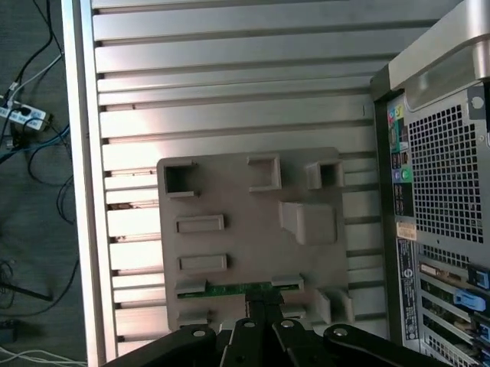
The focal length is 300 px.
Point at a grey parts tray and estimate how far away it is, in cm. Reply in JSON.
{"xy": [250, 221], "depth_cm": 35.8}
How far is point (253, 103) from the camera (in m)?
0.367
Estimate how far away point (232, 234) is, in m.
0.357
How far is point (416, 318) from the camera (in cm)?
35.1
